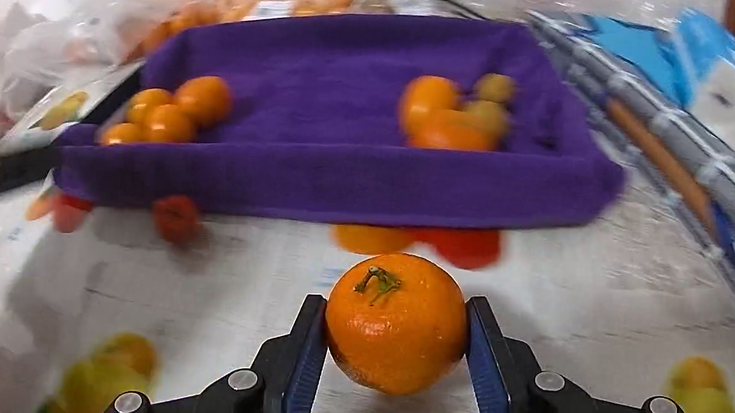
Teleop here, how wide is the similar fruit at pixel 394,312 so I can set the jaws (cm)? 3.9 centimeters
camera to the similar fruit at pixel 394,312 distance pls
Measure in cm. 9.8 centimeters
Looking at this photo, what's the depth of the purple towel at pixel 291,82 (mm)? 289 millimeters
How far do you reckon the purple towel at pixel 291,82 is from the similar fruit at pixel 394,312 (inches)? 9.5 inches
